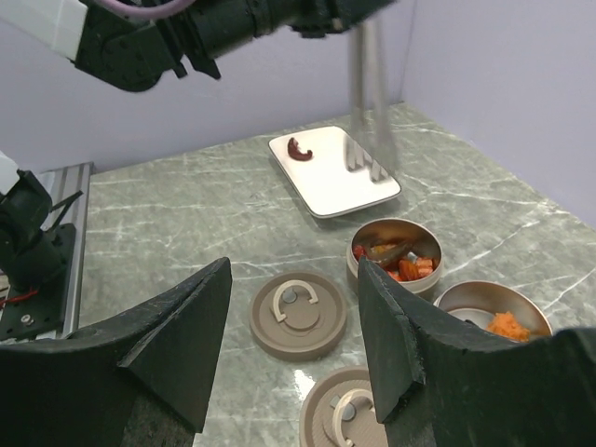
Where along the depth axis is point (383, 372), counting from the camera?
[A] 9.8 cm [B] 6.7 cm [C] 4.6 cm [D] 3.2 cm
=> [A]
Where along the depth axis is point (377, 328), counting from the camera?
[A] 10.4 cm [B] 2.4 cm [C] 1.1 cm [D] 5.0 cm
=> [A]
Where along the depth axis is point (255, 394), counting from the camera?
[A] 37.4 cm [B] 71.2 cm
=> [A]
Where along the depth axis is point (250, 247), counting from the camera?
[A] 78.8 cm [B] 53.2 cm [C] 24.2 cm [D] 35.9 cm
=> [B]
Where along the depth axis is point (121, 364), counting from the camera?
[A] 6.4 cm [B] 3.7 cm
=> [A]
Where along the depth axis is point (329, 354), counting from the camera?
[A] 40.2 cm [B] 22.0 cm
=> [A]
